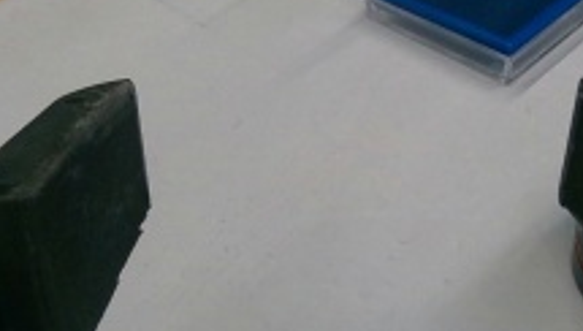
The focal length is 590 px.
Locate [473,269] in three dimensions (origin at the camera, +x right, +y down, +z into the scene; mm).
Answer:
(59, 34, 188)

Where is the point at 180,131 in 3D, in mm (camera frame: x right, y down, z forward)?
(-49, -15, 264)

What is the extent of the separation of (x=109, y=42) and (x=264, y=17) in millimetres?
88

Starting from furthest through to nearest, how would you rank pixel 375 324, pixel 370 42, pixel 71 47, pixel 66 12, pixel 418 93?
pixel 66 12 > pixel 71 47 > pixel 370 42 > pixel 418 93 > pixel 375 324

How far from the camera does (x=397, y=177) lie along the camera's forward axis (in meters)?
0.221

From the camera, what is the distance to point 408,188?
216mm

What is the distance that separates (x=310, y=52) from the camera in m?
0.285

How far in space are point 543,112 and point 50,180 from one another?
0.200 metres

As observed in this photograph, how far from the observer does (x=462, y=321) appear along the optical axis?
177mm

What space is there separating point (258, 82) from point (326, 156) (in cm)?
6.2

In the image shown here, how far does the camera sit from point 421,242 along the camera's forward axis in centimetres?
19.9

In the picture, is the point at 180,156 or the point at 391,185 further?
the point at 180,156

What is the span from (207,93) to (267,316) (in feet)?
0.405

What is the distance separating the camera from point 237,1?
1.089ft

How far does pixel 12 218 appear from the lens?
0.234 ft

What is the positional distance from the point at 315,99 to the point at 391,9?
0.060 m

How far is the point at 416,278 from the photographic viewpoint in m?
0.190

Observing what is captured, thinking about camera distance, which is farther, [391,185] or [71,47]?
[71,47]

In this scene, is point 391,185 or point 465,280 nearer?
point 465,280

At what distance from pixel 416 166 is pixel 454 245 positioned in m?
0.038

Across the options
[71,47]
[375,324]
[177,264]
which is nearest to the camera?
[375,324]

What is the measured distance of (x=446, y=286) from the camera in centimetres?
18.6

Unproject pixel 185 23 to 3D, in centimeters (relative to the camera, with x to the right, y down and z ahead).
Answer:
(-5.8, -7.9, 32.8)
